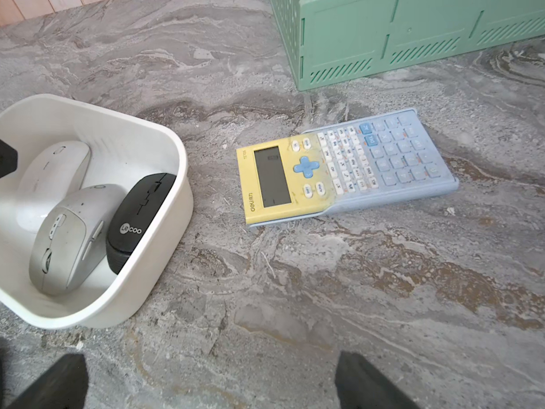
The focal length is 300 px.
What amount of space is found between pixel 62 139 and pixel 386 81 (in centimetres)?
37.1

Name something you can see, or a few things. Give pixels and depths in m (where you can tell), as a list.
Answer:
- table [404,305]: 0.233 m
- storage box [169,232]

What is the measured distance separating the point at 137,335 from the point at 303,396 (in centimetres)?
13.1

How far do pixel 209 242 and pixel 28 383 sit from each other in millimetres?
182

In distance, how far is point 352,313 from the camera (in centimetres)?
23.1

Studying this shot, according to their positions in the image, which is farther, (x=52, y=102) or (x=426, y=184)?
(x=52, y=102)

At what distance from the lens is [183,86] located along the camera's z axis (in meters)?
0.368

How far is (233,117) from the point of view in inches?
13.12

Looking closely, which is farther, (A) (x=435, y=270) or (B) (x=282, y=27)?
(B) (x=282, y=27)

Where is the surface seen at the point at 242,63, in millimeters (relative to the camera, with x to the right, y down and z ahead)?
(-42, -169, 378)

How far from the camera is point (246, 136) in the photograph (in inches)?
12.56

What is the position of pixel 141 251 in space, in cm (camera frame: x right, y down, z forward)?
(-8.8, 2.9, 18.7)

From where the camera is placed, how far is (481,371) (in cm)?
21.4

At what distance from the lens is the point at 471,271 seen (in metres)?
0.244

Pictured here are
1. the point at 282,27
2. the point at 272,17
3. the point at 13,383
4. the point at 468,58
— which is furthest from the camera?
the point at 272,17

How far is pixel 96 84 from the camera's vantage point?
1.272ft

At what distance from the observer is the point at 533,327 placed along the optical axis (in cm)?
22.6

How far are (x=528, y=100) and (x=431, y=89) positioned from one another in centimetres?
7.4
